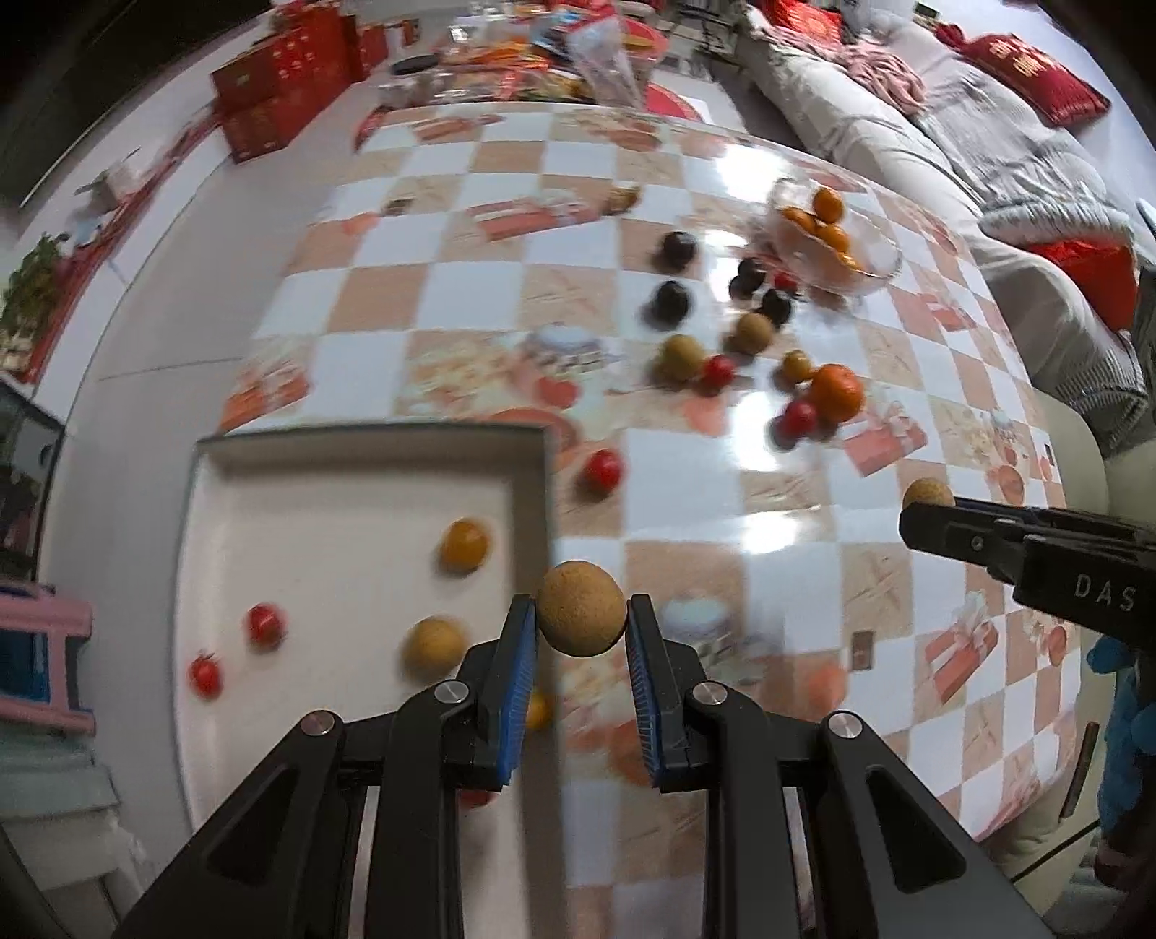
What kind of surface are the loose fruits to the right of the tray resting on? A checkered tablecloth
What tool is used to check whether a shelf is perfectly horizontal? A spirit level
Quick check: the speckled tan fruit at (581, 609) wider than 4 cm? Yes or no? No
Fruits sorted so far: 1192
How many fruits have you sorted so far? 1192 fruits
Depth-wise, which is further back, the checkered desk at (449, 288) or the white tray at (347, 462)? The checkered desk
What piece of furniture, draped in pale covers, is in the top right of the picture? Sofa
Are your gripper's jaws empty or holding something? The jaws are holding a round tan fruit.
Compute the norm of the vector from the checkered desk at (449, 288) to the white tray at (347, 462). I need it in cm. 14 cm
